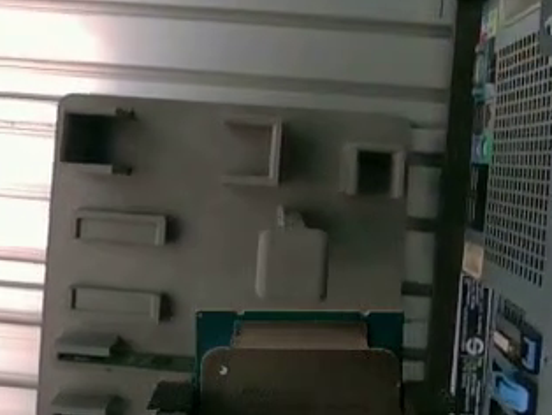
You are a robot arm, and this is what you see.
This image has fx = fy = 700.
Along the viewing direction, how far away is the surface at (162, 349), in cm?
Roughly 43.3cm.
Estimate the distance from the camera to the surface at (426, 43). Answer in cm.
Roughly 42.2cm.
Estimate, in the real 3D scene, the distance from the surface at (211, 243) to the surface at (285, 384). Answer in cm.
Roughly 28.4cm.
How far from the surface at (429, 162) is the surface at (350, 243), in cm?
Roughly 7.0cm.
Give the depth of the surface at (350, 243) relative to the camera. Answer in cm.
Roughly 42.7cm.
